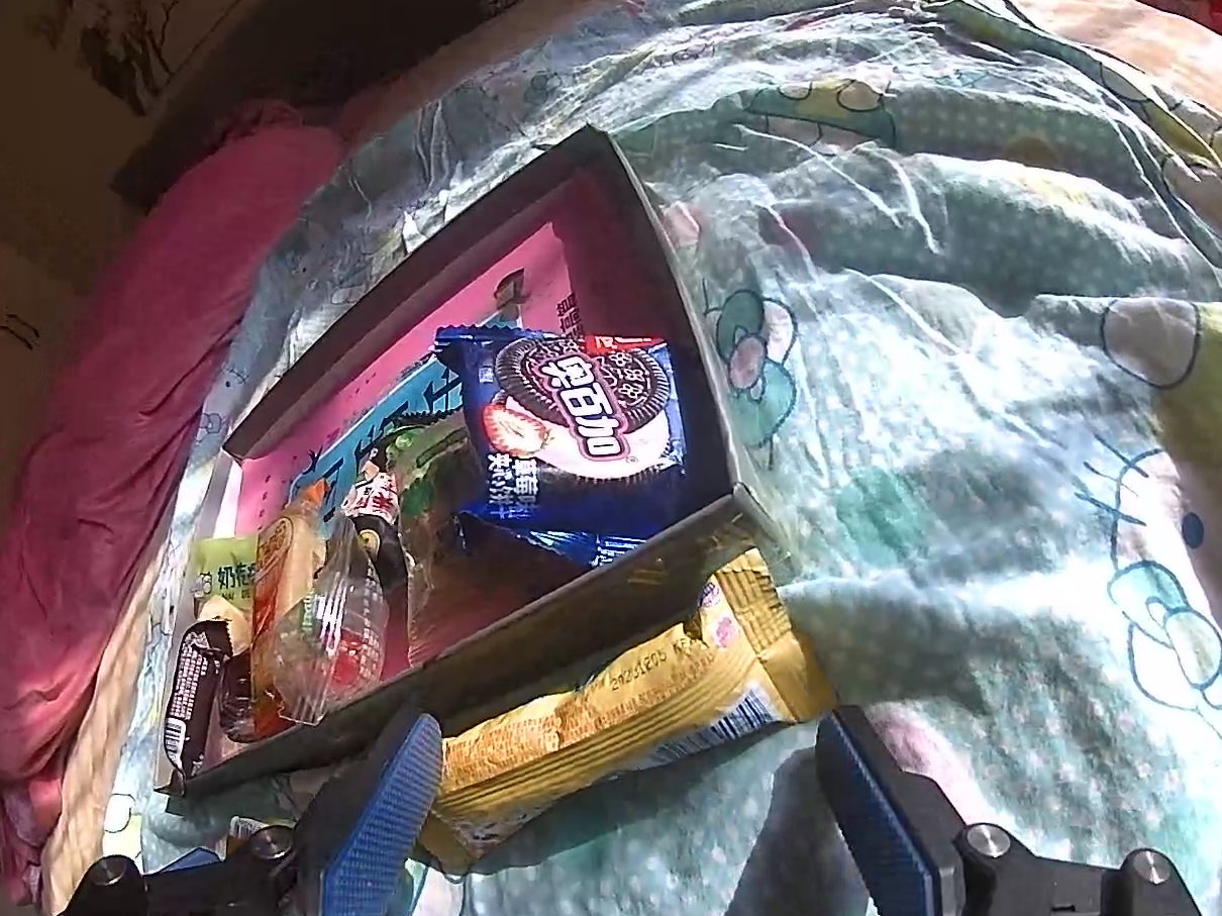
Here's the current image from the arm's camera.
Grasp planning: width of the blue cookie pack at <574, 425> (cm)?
Looks like 4.4 cm.

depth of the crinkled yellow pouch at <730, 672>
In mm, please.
Roughly 116 mm from the viewpoint.

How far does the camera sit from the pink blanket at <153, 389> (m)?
About 0.565 m from the camera.

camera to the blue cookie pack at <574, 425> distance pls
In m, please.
Looks like 0.129 m.

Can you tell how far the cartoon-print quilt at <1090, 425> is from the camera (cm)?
About 11.2 cm from the camera.

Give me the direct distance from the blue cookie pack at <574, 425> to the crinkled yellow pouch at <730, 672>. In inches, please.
About 2.4 in apart.

